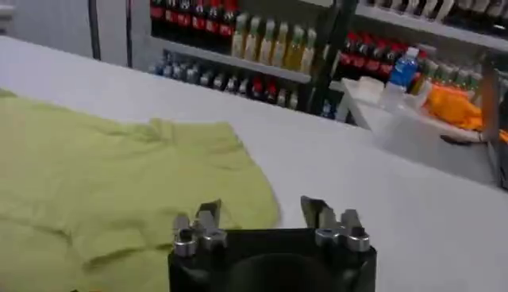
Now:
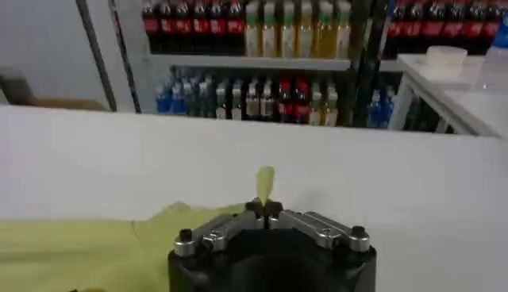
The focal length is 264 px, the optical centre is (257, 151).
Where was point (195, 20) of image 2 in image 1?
[194, 17]
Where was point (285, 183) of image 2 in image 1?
[238, 124]
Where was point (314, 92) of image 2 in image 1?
[280, 96]
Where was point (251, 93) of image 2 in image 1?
[229, 86]
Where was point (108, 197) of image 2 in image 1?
[136, 110]
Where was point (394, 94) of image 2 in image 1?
[337, 108]
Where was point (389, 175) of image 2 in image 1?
[296, 132]
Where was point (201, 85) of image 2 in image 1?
[188, 71]
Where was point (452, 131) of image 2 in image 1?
hidden
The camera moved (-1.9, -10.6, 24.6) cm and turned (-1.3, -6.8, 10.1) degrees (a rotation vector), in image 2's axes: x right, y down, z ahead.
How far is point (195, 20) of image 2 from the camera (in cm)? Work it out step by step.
In image 1: (194, 17)
Lens distortion: small
Corrected for the turn = (194, 17) rotated by (1.3, 6.8, -10.1) degrees = (203, 23)
Disparity in x = 203 - 195 = 8 px, too small to triangulate
Depth ≈ 104.8 cm
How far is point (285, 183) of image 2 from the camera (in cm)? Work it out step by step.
In image 1: (238, 124)
Lens distortion: small
Corrected for the turn = (238, 124) rotated by (1.3, 6.8, -10.1) degrees = (264, 119)
Disparity in y = 119 - 183 = -64 px
Pixels from centre = 119 - 151 = -32 px
Depth = (focal length × move down - pixels from centre × move ahead) / disparity = (264 × (-10.6) - (-32) × 24.6) / (-64) = (-2798.4 - (-787.2)) / (-64) = -2011.2 / (-64) = 31.4 cm
